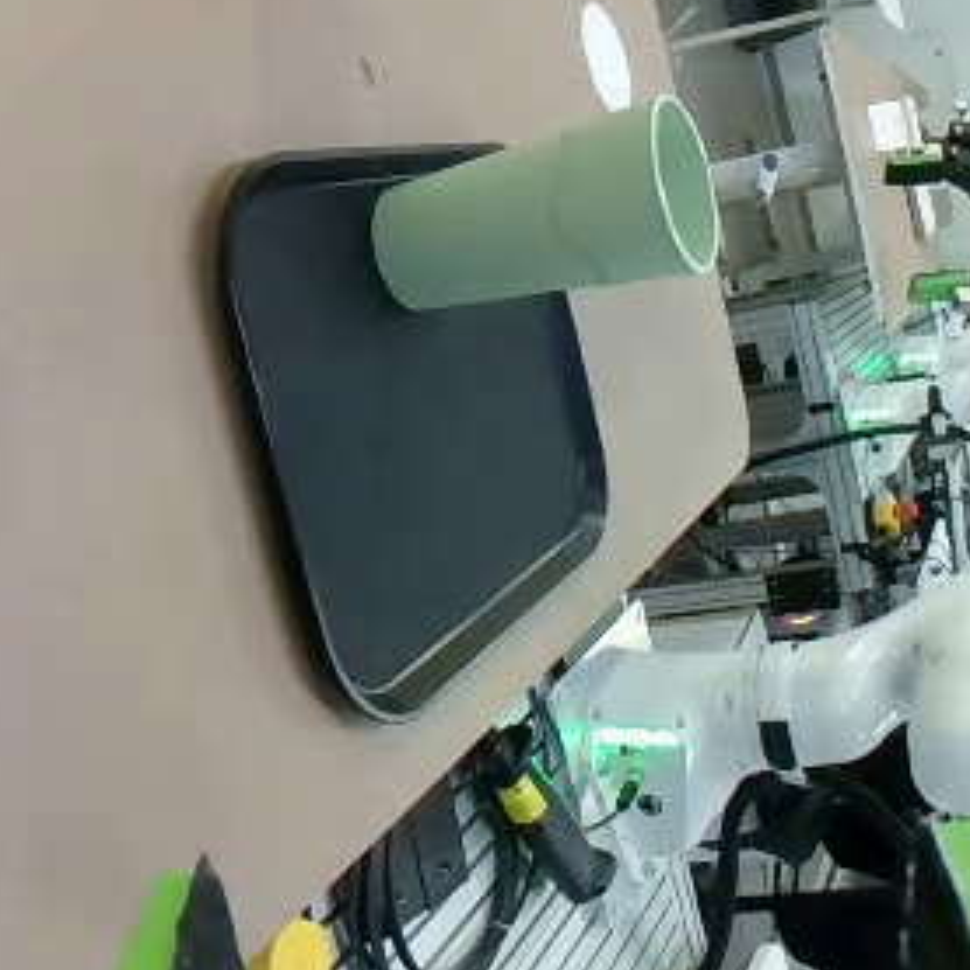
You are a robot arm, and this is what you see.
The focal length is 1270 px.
Operator: Width across the pale mint-green plastic tumbler at (607,201), please. [millimetres] Just the number.
Robot: 67
Operator: Estimate the camera's range to the pale mint-green plastic tumbler at (607,201). [millimetres] Just the number.
Robot: 562
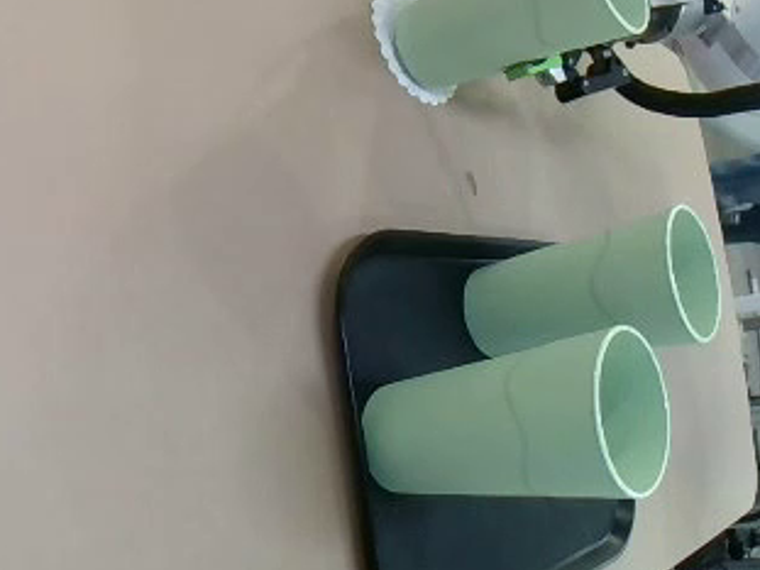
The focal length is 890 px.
Operator: Estimate the camera's range to the tray. [millimetres] Just the number.
Robot: 569
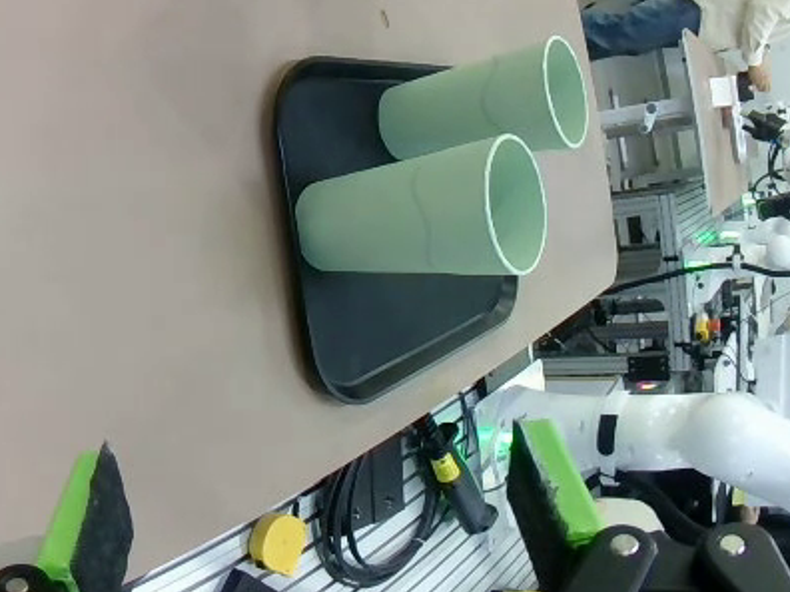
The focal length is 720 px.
Operator: Estimate the camera's range to the pale mint-green plastic tumbler at (459,208). [millimetres] Just the number.
Robot: 409
